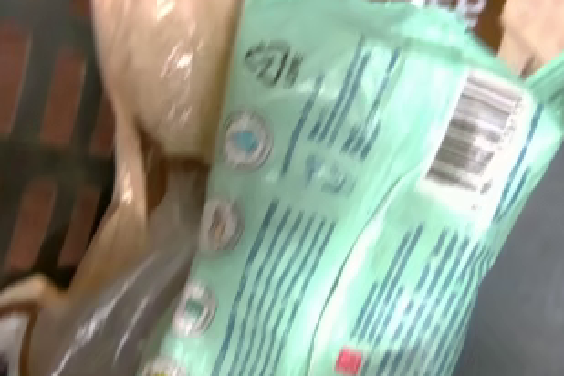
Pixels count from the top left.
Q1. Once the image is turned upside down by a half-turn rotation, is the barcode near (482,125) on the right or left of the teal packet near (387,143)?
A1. Left.

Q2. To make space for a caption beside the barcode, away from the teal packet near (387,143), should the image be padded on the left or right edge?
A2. Right.

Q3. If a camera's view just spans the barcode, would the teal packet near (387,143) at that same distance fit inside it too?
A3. No.

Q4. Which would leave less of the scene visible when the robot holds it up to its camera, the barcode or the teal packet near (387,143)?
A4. The teal packet.

